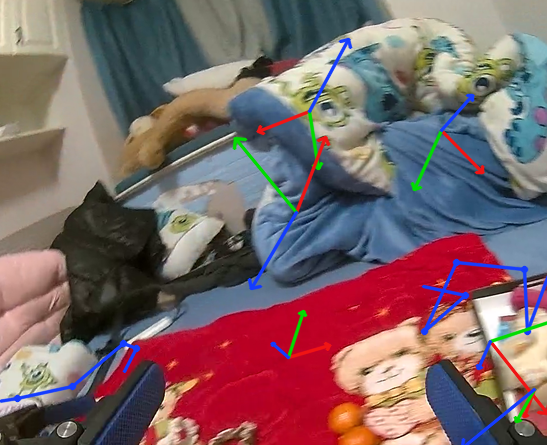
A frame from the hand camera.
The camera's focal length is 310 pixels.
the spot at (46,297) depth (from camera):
0.940 metres
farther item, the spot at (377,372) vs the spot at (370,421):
the spot at (377,372)
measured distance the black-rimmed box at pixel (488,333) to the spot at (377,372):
0.159 metres
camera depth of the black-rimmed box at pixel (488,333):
0.281 metres
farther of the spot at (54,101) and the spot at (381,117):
the spot at (54,101)
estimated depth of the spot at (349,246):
0.745 metres
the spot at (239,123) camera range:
0.875 metres
